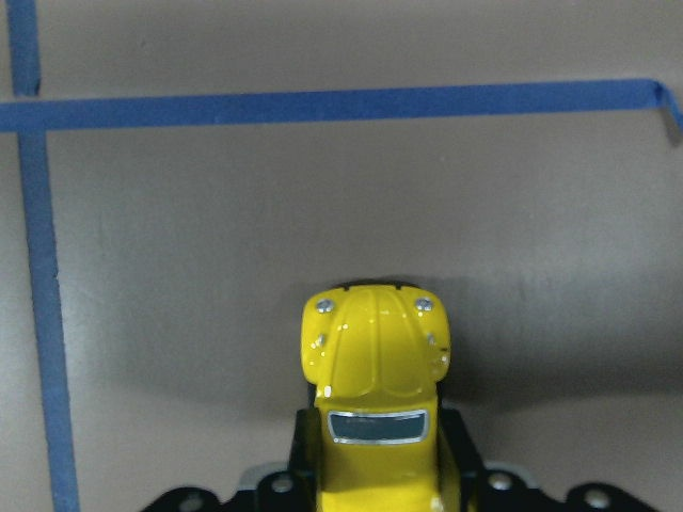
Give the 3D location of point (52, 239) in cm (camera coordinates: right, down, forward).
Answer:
(-10.6, -0.6, 17.7)

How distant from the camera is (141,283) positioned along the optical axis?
179 millimetres

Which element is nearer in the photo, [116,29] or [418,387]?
[418,387]

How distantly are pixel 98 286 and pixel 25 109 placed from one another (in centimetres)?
6.7

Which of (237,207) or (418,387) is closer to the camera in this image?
(418,387)

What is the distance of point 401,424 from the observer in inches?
5.53

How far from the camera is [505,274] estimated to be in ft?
0.577

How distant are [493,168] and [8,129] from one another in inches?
6.75

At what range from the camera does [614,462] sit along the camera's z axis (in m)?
0.182

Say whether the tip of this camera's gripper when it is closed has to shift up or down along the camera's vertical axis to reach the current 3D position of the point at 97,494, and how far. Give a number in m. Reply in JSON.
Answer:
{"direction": "down", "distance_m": 0.033}

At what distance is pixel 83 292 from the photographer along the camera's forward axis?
17.9 cm

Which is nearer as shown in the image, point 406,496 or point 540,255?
point 406,496

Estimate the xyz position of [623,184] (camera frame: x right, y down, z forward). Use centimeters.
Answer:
(9.7, -2.5, 17.2)

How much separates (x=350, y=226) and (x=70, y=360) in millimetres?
114

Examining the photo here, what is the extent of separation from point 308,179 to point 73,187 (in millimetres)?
84

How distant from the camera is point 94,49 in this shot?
0.559ft

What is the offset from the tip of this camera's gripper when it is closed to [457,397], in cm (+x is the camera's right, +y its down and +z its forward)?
(2.9, -0.6, 2.0)

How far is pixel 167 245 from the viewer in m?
0.177

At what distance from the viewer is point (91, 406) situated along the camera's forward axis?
0.602 ft

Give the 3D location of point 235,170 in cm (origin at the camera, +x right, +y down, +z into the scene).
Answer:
(-3.9, -3.0, 17.4)

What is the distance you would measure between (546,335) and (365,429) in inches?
3.12

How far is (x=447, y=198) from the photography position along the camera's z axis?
0.173 meters

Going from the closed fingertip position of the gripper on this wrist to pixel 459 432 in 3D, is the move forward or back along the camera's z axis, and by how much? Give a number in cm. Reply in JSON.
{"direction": "back", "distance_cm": 2.0}

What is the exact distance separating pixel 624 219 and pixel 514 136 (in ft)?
0.160

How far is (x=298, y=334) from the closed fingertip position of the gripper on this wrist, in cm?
4.6
